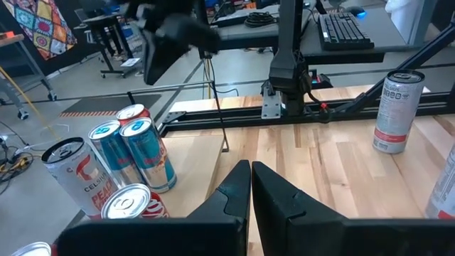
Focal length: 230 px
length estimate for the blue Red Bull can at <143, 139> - 13.9 cm
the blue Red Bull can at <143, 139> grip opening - 5.1 cm
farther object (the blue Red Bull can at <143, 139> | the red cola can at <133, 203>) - the blue Red Bull can
